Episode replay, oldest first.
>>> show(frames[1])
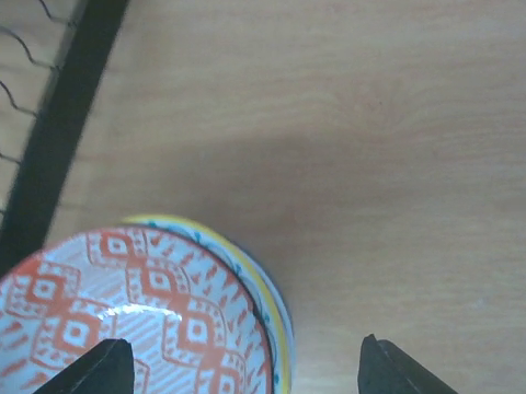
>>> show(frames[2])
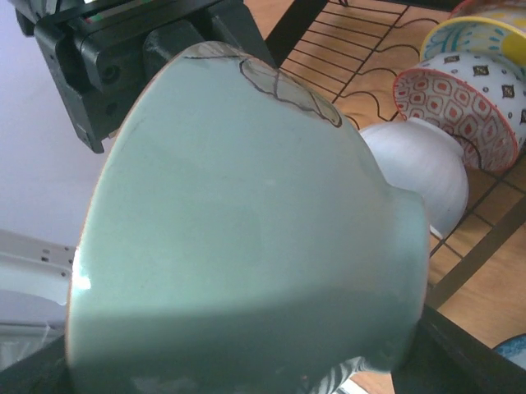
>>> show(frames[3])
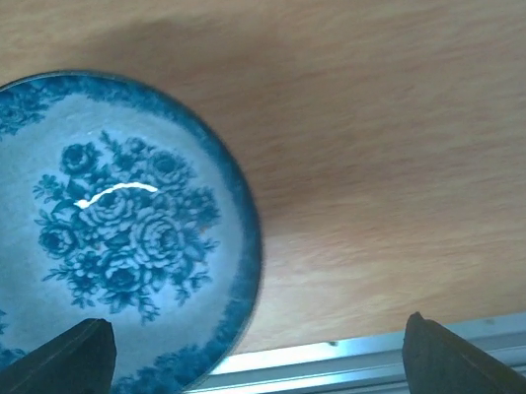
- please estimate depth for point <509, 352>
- 18.5 cm
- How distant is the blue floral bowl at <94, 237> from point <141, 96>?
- 7.9 cm
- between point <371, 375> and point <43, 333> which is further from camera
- Point <371, 375>
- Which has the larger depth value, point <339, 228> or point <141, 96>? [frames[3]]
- Point <339, 228>
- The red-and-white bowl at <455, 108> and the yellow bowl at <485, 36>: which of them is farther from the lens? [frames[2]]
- The red-and-white bowl
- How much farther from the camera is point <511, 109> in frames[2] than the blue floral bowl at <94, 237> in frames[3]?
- 4.5 cm
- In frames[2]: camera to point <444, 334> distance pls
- 6.7 cm
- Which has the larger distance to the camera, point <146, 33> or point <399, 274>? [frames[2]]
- Point <146, 33>
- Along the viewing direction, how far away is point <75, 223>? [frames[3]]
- 16.8 cm
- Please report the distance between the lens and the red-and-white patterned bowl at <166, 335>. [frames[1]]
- 19.8 cm
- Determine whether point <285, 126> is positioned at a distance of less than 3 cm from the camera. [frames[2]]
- No
